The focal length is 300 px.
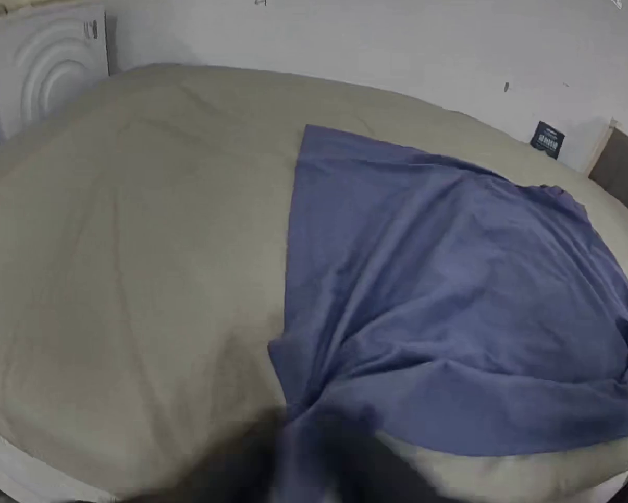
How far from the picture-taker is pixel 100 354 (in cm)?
15.2

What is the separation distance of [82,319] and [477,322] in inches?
11.86

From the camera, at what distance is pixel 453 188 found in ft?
1.196

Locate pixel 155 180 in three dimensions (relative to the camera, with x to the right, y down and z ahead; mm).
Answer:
(-174, -82, 293)

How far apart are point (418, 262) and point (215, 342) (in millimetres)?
179

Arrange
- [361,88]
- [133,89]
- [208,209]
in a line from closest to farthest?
[208,209], [133,89], [361,88]

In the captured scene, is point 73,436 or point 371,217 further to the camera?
point 371,217

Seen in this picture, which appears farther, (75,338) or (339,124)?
(339,124)

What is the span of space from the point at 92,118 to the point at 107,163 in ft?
0.858

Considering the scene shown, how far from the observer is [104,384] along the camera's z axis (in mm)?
139

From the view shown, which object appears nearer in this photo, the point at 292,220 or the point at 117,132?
the point at 292,220

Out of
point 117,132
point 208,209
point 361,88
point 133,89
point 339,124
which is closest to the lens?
point 208,209

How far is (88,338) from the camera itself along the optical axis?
15.8 centimetres

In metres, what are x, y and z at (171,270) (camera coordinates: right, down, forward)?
(-0.110, 0.013, 0.210)

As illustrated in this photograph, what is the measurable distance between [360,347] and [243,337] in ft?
0.245

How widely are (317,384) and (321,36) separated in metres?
1.140

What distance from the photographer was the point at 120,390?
0.458 ft

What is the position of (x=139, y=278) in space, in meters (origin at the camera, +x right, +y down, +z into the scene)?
(-0.132, 0.017, 0.199)

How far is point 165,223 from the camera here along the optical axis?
24.6 cm

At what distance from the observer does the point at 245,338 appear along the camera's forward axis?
0.180 meters

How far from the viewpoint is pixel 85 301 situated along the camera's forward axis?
177mm

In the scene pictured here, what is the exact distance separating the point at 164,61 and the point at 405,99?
94.7 cm

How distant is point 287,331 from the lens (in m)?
0.189
